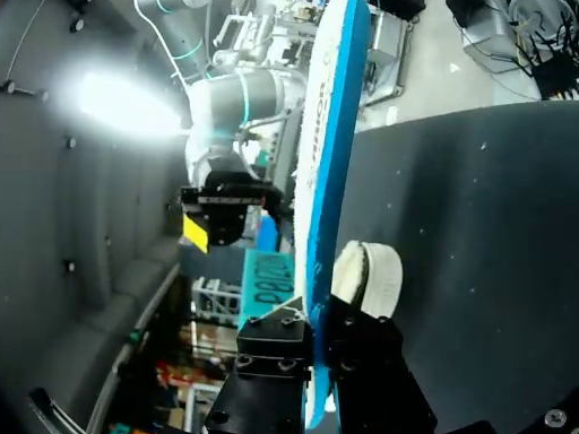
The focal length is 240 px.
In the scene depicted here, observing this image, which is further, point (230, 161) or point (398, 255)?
point (230, 161)

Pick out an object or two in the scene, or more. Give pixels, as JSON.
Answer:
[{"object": "insole", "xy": [329, 137]}]

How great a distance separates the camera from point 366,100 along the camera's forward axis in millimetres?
1955

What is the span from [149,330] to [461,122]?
4790 millimetres

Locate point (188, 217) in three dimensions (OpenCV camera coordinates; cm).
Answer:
(-10.0, 0.1, 22.1)

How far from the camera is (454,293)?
0.15m

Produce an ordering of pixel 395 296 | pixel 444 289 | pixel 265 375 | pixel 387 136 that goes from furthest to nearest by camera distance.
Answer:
pixel 387 136 → pixel 395 296 → pixel 444 289 → pixel 265 375

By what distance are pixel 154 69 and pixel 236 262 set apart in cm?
302.6

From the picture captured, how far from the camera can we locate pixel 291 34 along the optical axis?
65.25 inches

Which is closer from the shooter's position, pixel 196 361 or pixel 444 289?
pixel 444 289

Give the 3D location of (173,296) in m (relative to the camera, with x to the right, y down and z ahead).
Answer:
(-2.530, 1.698, 4.527)

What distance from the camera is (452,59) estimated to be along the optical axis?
0.91 metres

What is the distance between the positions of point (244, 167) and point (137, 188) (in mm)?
4214

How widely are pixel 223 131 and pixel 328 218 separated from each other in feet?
1.27

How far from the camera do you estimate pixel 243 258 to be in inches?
76.72

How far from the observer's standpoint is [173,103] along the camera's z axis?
365.9 cm

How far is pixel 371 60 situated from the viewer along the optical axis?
5.303ft

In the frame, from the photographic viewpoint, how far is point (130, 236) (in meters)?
3.66
